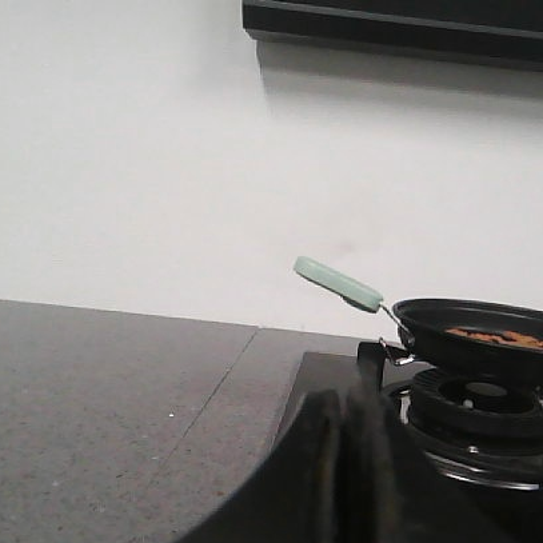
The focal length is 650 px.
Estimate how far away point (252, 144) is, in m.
0.713
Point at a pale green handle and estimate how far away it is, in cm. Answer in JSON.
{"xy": [358, 294], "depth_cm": 42.8}
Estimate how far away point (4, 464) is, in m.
0.378
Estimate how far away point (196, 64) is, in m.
0.696
